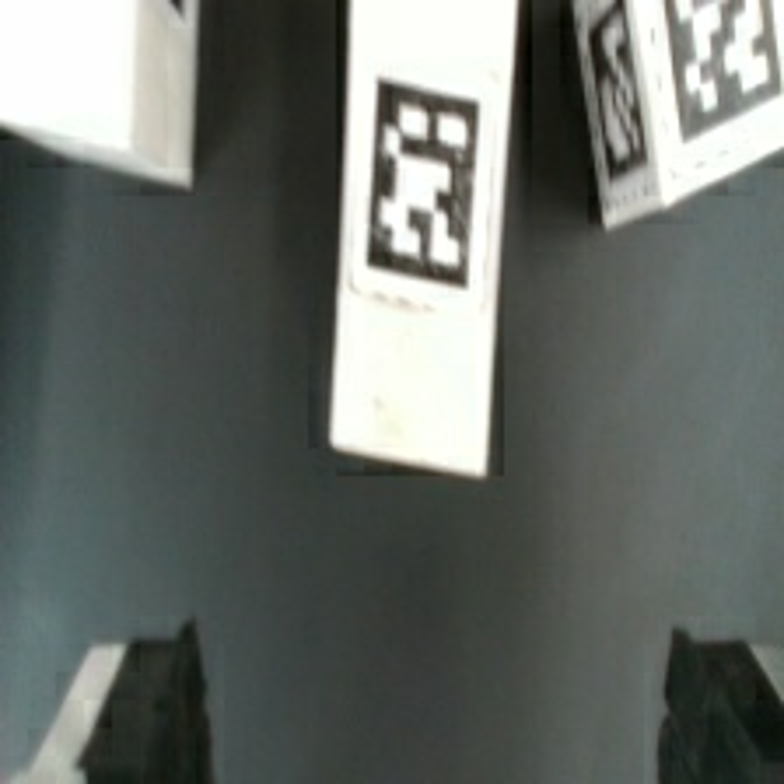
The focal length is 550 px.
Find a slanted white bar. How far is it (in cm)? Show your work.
Pixel: (428, 78)
Endpoints: (343, 230), (497, 238)
Apparent span = sqrt((497 - 343)^2 + (238 - 230)^2) = 154 px
Physical span: about 2.9 cm
Distance from the camera = focal length * physical span / apparent span = 550 * 2.9 / 154 = 10.4 cm
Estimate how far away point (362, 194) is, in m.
0.103
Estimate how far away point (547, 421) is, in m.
0.136
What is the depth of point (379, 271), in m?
0.104
